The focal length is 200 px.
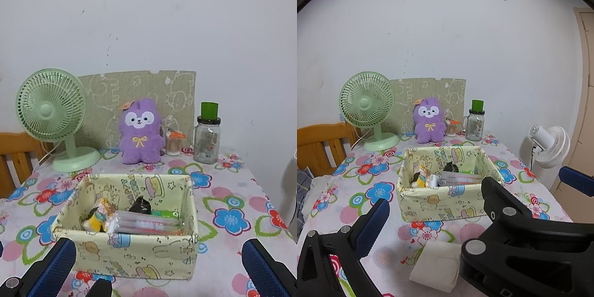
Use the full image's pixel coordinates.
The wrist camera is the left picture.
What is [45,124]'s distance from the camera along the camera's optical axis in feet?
1.618

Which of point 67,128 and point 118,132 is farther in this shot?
point 118,132

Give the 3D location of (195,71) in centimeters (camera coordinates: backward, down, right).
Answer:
(-63.7, -26.8, 15.6)

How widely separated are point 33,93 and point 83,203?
1.118ft

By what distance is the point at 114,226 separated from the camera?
259 mm

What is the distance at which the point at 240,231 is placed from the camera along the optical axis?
327mm

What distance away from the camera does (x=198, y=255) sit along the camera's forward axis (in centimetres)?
28.5

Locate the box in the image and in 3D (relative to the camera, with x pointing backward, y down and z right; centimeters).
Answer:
(127, 253), at (-22.3, 12.8, -2.7)

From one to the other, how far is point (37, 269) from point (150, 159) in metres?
0.542

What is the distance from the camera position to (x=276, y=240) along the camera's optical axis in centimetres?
29.1

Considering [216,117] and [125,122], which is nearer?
[216,117]

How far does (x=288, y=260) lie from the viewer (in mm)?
243

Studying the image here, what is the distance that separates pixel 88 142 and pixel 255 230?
638mm

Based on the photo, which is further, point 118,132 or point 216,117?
point 118,132

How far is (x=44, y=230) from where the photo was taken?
13.77 inches

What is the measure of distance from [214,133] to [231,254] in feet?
1.195

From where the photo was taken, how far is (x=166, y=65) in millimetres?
636

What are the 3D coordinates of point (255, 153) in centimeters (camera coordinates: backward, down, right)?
(-72.1, 0.6, 42.6)
